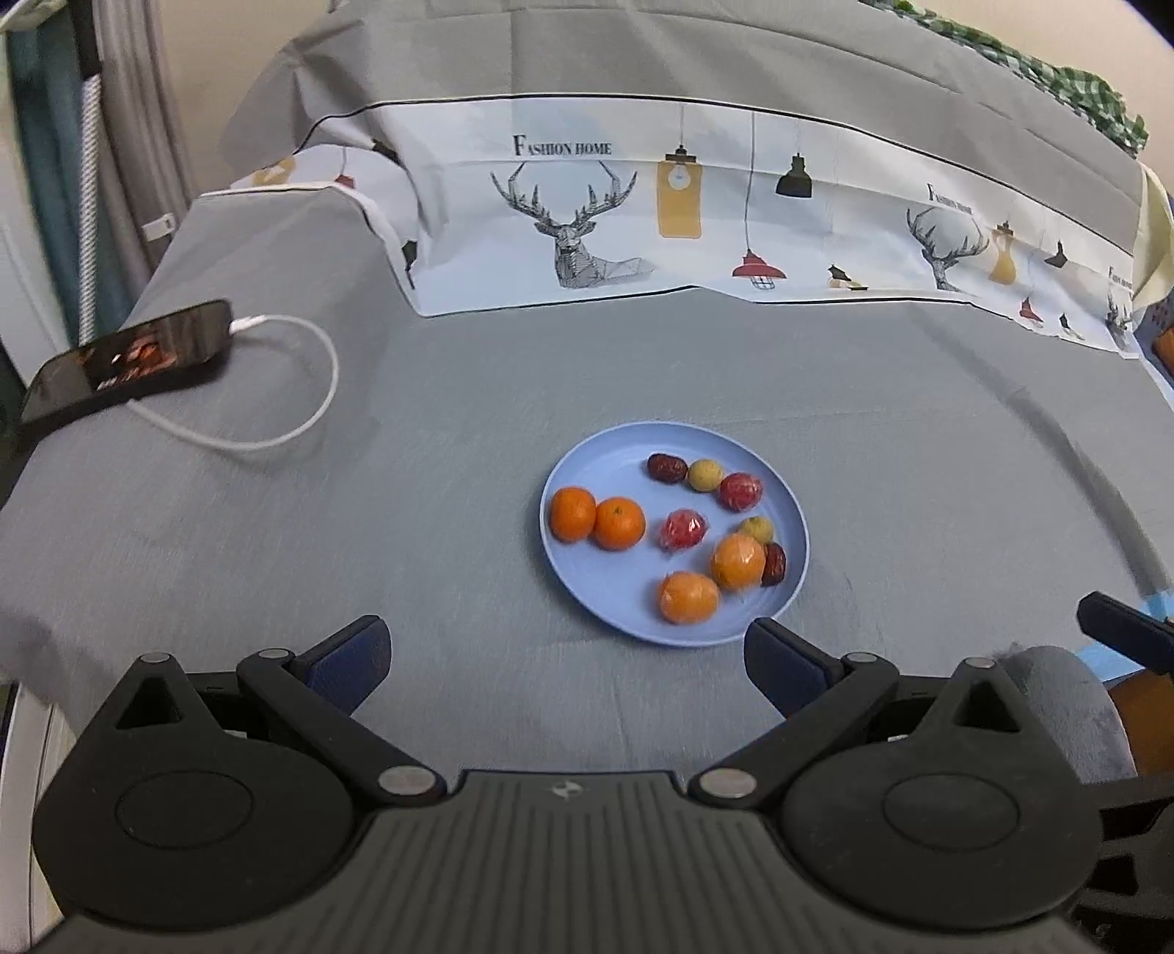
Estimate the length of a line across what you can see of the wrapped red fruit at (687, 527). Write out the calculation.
Real span ≈ 3.6 cm
Opposite edges: (658, 540), (705, 520)
Apparent span = √((705 - 658)² + (540 - 520)²) = 51 px
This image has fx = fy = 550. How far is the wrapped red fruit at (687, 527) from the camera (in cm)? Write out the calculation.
Distance = focal length × real span / apparent span = 550 × 3.6 / 51 = 38.8 cm
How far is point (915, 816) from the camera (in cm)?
4.6
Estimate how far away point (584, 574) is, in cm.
36.9
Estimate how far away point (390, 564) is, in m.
0.335
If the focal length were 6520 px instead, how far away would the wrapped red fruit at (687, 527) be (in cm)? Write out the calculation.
Distance = focal length × real span / apparent span = 6520 × 3.6 / 51 = 460.2 cm
